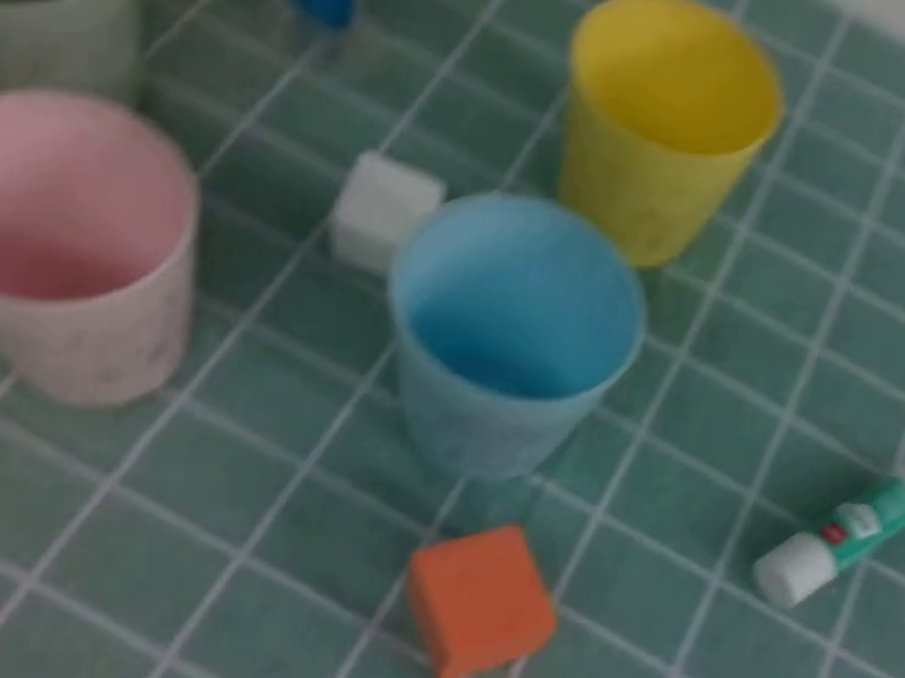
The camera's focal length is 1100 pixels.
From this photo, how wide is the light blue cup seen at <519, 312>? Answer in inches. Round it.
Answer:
That'd be about 4 in.
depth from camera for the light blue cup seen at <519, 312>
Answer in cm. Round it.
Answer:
About 41 cm.
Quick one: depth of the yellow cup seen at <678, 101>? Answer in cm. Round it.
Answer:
Looks like 46 cm.
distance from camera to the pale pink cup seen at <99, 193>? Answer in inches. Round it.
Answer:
14 in from the camera.
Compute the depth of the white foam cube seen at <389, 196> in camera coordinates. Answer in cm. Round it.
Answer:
Looks like 43 cm.
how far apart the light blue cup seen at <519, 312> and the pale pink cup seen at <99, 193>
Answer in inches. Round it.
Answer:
It's about 6 in.
